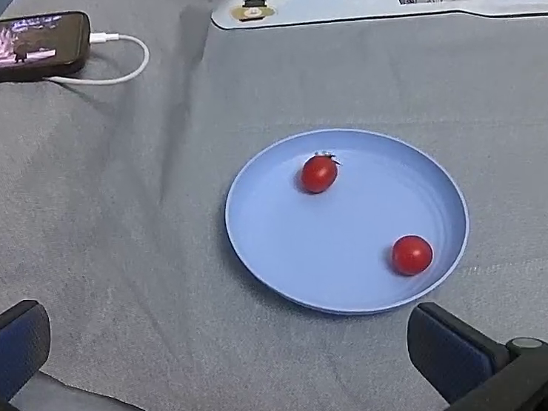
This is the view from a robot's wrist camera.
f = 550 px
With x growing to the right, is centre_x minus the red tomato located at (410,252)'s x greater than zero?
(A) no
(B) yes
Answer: (A) no
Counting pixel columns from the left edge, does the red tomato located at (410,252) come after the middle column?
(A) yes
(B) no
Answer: (A) yes
